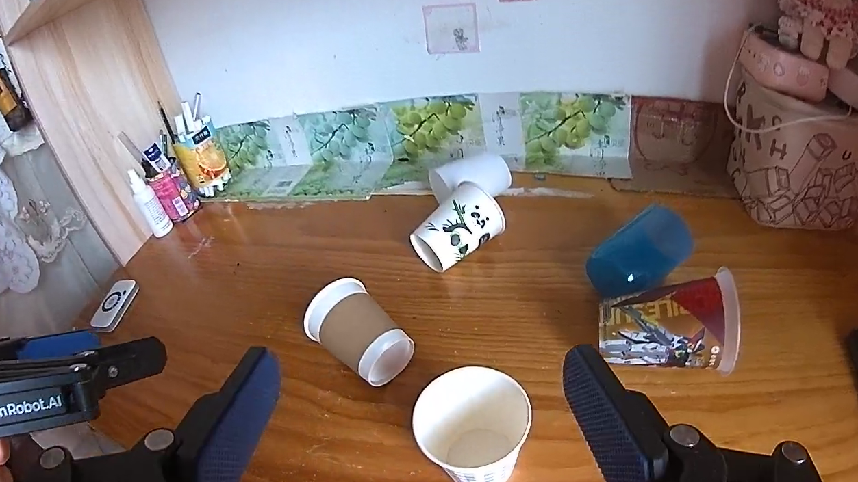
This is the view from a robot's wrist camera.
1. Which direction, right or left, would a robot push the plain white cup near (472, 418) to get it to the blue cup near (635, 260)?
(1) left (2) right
2
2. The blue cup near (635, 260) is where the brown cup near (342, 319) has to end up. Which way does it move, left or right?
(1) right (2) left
1
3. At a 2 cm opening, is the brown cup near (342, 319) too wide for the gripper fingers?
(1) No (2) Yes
2
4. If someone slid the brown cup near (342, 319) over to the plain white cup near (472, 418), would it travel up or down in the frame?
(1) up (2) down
2
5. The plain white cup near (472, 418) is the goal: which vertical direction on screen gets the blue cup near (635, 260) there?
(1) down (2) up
1
